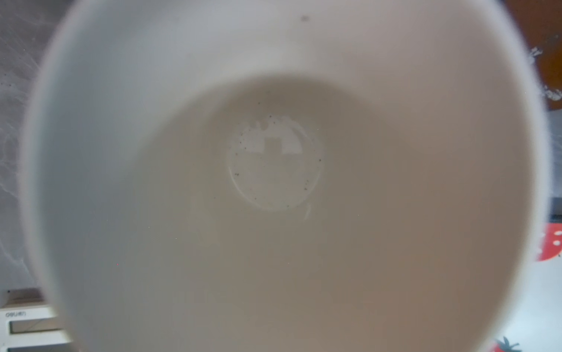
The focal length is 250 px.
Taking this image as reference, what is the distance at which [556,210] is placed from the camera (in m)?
0.231

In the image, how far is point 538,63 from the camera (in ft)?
0.709

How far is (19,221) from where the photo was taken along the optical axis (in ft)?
0.684

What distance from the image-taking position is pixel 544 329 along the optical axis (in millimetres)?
229

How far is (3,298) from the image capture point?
20.9cm

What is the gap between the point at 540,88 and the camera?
0.710 feet

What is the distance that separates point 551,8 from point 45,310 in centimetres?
47.6

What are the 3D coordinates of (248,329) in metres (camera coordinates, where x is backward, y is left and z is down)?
(-0.076, 0.010, 0.044)

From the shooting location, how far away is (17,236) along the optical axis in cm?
20.9

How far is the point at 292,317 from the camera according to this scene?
82 mm

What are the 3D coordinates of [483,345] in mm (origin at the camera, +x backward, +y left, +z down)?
(-51, -40, 31)

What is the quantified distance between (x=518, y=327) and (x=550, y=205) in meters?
0.104

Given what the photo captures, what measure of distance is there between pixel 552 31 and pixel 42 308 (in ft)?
1.545

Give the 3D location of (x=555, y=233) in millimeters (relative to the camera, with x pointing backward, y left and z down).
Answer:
(-224, -233, 46)

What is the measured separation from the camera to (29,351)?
0.197 meters
